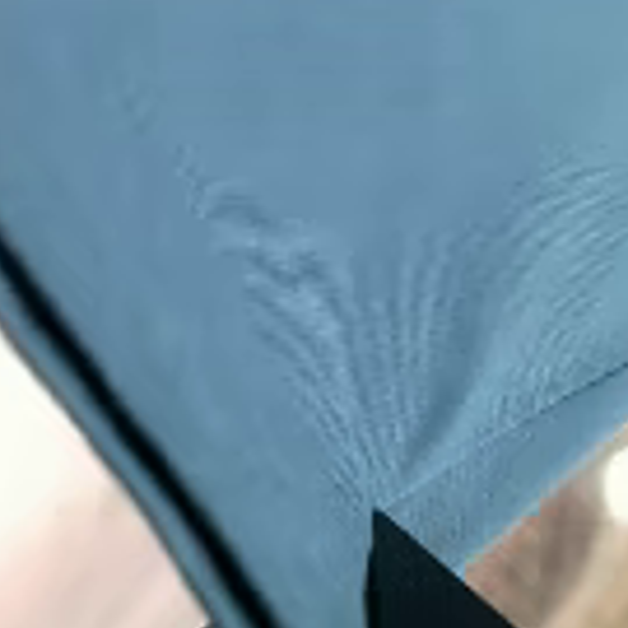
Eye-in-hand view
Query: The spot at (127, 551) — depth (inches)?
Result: 9.9 in
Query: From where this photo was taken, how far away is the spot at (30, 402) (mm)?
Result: 225 mm
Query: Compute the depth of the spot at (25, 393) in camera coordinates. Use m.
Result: 0.224 m
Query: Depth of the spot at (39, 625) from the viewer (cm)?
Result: 24.5 cm
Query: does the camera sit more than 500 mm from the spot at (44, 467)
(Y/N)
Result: N
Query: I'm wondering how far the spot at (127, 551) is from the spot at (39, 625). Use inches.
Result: 1.0 in
